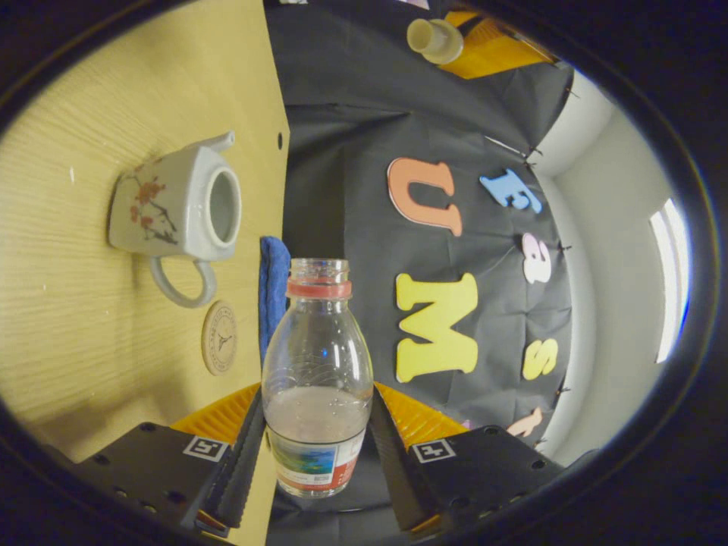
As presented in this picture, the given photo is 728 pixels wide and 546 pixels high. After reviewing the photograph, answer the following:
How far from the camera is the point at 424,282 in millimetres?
782

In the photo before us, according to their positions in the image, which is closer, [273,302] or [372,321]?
[273,302]

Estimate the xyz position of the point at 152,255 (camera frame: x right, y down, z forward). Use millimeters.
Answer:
(-123, -13, 104)

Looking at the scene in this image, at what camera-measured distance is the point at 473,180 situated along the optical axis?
1.01 m

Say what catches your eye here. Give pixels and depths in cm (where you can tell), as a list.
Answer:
- cream teapot lid [434, 38]
- white teapot [168, 212]: 8.5 cm
- clear water bottle [318, 364]
- round coaster [219, 337]: 23.7 cm

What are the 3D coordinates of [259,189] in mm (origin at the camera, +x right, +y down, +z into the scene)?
(-208, -198, 441)

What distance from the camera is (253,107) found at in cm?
36.3

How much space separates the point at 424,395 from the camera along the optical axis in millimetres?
682

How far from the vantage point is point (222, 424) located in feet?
0.24

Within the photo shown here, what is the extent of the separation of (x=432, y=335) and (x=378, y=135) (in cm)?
90.3

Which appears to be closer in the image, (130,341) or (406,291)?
(130,341)

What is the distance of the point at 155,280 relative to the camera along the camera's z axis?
0.11 meters

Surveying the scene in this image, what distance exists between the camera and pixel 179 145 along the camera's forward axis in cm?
15.9

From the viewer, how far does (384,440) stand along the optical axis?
8.5 cm

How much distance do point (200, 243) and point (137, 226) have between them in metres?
0.04

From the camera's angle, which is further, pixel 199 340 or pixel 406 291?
pixel 406 291

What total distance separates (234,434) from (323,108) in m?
1.15
